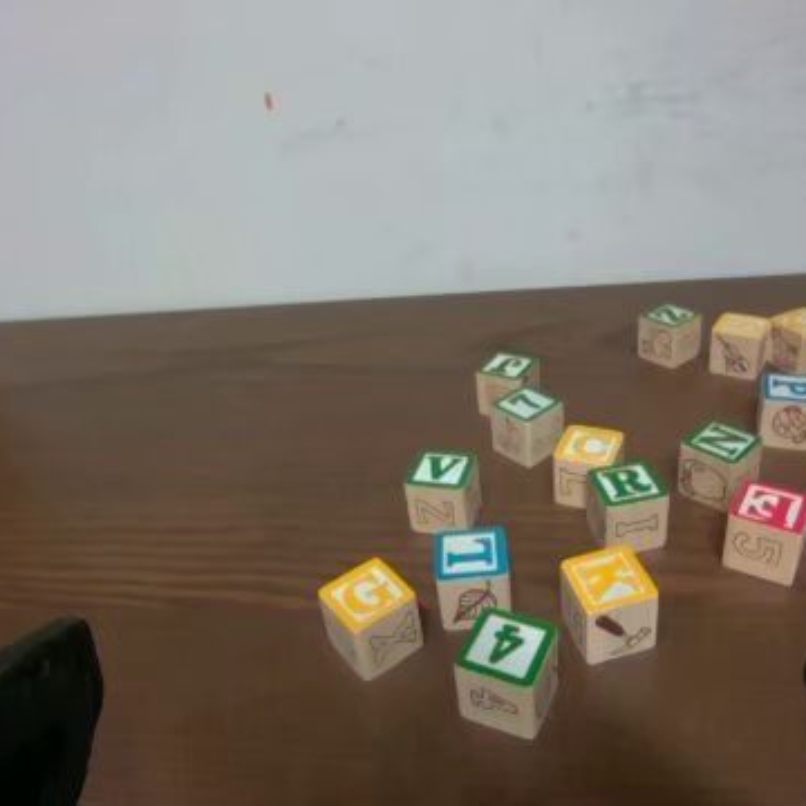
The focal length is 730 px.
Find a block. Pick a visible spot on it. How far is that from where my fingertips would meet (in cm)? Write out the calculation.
Where the fingertips would meet: at (441, 661), depth ≈ 9.5 cm
Block: at (366, 601), depth ≈ 28.8 cm
Forward = object depth − fingertip depth = 28.8 − 9.5 = 19.3 cm
Right of the fingertips ≈ -3.2 cm
Down from the fingertips ≈ 4.4 cm
Distance = √(forward² + right² + down²) = √(19.3² + (-3.2)² + 4.4²) = 20.1 cm
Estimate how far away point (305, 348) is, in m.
0.56
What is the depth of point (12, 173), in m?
0.60
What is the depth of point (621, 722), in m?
0.27
